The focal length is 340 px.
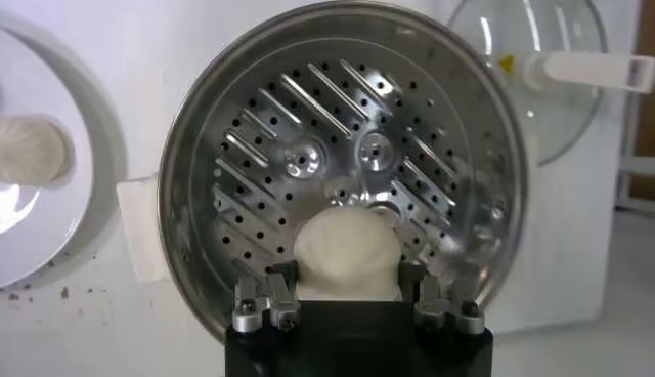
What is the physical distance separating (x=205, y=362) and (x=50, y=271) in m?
0.228

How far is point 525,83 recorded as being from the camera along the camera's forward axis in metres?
0.487

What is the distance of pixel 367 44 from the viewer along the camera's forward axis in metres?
0.297

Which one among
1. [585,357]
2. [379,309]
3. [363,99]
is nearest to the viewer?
[379,309]

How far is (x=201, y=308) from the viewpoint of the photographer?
0.807 feet

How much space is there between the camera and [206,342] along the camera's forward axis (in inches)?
18.65

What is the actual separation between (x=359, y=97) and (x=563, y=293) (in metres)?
0.558

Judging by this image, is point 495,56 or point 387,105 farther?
point 495,56

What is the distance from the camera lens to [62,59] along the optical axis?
0.386 m

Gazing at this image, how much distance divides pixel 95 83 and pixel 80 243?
0.195 m

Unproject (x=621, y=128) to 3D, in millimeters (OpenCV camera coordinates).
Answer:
(496, -109, 575)

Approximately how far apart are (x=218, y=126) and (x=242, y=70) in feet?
0.175

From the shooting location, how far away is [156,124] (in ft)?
1.369

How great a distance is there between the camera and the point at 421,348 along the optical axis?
13.6cm

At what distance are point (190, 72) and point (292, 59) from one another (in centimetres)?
19.1

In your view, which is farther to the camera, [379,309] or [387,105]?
[387,105]

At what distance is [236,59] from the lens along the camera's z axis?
0.808ft

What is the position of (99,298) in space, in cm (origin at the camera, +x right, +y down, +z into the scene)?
(-29.8, 13.6, 43.2)

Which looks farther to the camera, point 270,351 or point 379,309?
point 379,309

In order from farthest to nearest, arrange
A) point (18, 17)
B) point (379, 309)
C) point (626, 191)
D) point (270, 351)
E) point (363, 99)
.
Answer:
point (626, 191) → point (18, 17) → point (363, 99) → point (379, 309) → point (270, 351)

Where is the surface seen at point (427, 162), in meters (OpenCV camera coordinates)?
(0.098, -0.031, 0.346)

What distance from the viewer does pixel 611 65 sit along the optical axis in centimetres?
44.2

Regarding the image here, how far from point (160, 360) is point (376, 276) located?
397 mm
